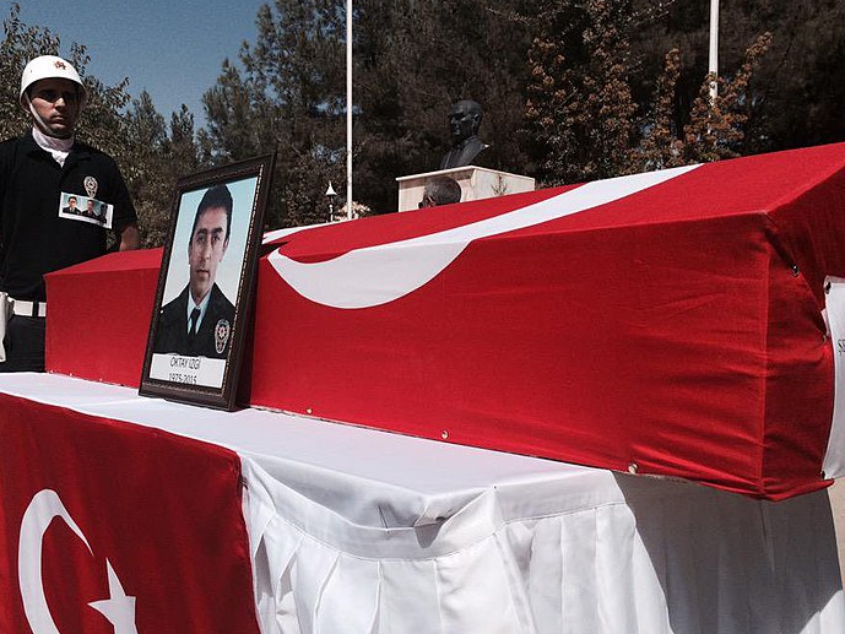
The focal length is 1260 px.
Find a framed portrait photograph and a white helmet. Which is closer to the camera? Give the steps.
Framed portrait photograph: pixel (206, 285), depth ≈ 310.7 cm
White helmet: pixel (50, 74), depth ≈ 416.7 cm
Depths: 310.7 < 416.7
Closer to the camera: framed portrait photograph
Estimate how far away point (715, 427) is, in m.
2.266
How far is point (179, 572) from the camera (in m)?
2.696
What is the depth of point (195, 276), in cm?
314.6
